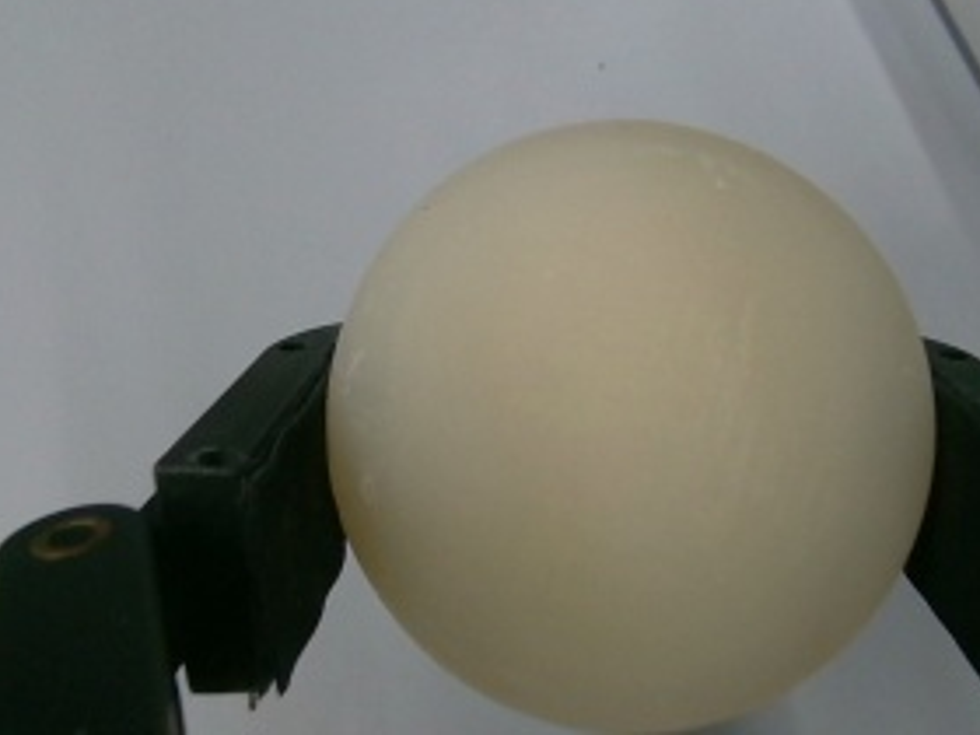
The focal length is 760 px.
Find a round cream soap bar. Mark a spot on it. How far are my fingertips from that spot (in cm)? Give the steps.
Where the fingertips would meet: at (594, 359), depth ≈ 11.2 cm
Round cream soap bar: at (631, 393), depth ≈ 7.1 cm
Ahead = object depth - fingertip depth = 7.1 - 11.2 = -4.1 cm
Right of the fingertips ≈ 0.0 cm
Down from the fingertips ≈ 0.1 cm
Straight-line distance = √(ahead² + right² + down²) = √((-4.1)² + 0.0² + 0.1²) = 4.1 cm
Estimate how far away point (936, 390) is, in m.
0.08
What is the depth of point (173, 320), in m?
0.17
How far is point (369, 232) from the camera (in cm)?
17.1
